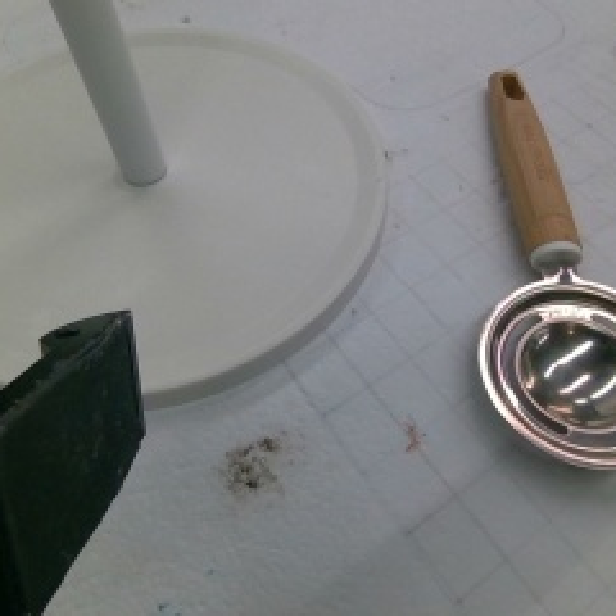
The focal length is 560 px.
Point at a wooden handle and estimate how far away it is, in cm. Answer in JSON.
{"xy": [537, 201], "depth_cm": 22.7}
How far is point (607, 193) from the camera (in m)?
0.26
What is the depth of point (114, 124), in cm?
21.0
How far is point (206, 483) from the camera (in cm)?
18.4
